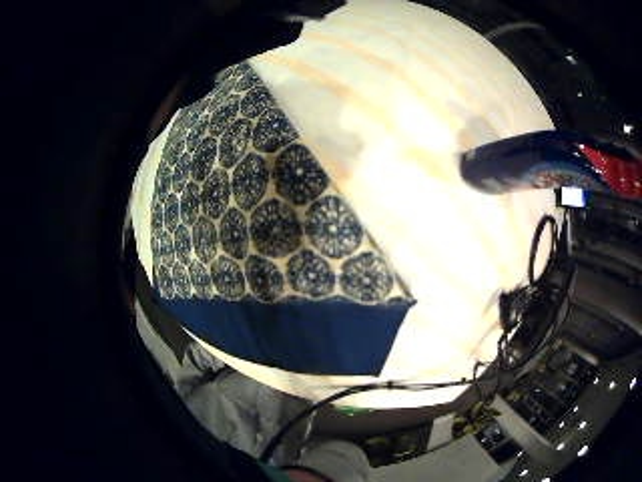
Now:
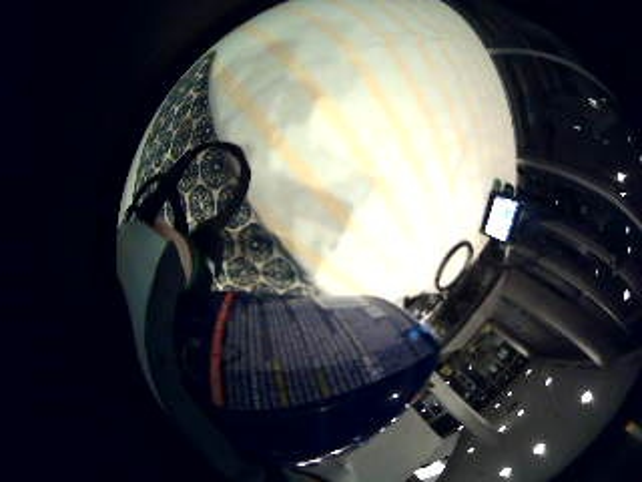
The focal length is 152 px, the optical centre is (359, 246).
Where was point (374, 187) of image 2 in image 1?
[452, 128]
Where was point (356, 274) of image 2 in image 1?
[452, 250]
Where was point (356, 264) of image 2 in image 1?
[451, 232]
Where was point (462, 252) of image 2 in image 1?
[546, 231]
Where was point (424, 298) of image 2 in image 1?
[521, 295]
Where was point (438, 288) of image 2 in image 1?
[531, 280]
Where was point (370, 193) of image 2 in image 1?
[450, 134]
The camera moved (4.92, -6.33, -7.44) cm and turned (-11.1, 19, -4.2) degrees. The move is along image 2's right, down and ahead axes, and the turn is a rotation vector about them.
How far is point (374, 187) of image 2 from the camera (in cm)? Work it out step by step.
Same point in image 1: (452, 128)
Lens distortion: too large to triangulate
Depth ≈ 19.1 cm
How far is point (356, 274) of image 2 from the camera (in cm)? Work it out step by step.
Same point in image 1: (452, 250)
Lens distortion: too large to triangulate
Depth ≈ 23.5 cm
